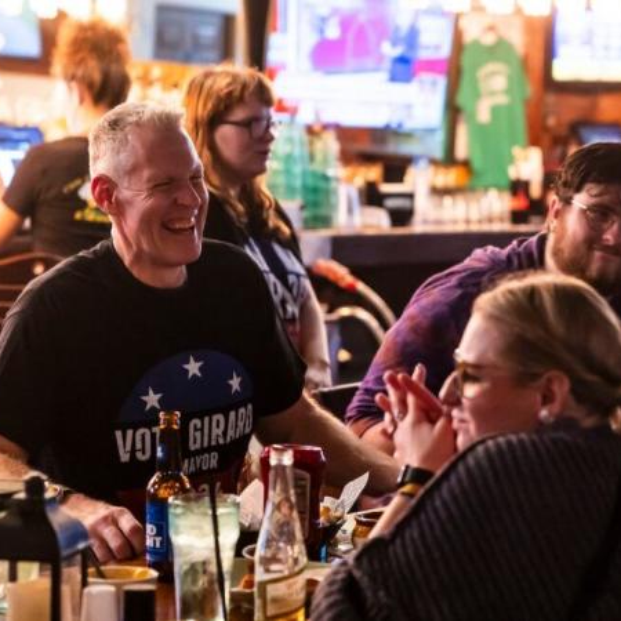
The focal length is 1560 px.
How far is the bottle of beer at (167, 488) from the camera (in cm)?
246.5
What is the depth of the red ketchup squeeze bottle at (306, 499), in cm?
254.5
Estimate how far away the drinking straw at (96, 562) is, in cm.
235.4
